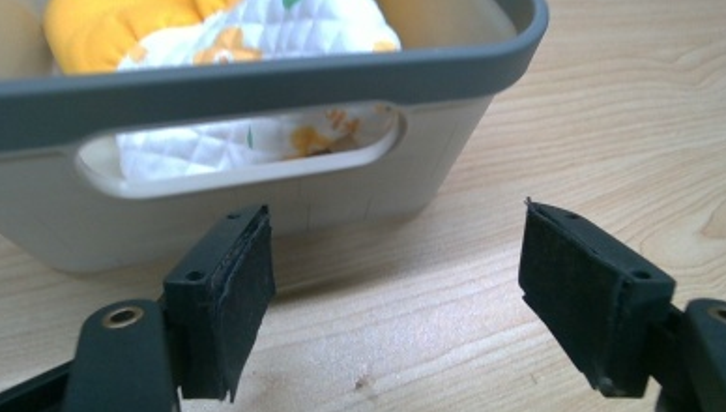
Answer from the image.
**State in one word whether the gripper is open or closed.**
Open

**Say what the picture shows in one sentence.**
The picture shows a robot gripper's dark fingers in front of a plastic basket of fabric items on a wood-grain surface.

**Find the real distance, not the image one, between the grey basket near column 268, row 75 and the cloth near column 268, row 27. Answer in a sentence.**
The Euclidean distance from the grey basket near column 268, row 75 to the cloth near column 268, row 27 measures 7.2 centimetres.

**between point column 564, row 98 and point column 163, row 220 which is further from camera
Answer in a sentence.**
Out of point column 564, row 98 and point column 163, row 220, the one further from the camera is point column 564, row 98.

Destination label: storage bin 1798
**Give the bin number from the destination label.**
Bin 1798

**Of the cloth near column 268, row 27 and point column 45, row 6, is the latter farther from the camera? (yes/no)**
Yes

**How far does the camera sit from the grey basket near column 268, row 75? Answer in a sentence.**
The grey basket near column 268, row 75 sits 9.1 centimetres from the camera.

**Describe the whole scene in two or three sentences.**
A pale plastic basket with a grey rim sits on a light wood-grain surface, holding yellow fabric and a white quilted cloth with a printed pattern. Two dark gripper fingers reach in from the bottom left and right, with a gap between them.

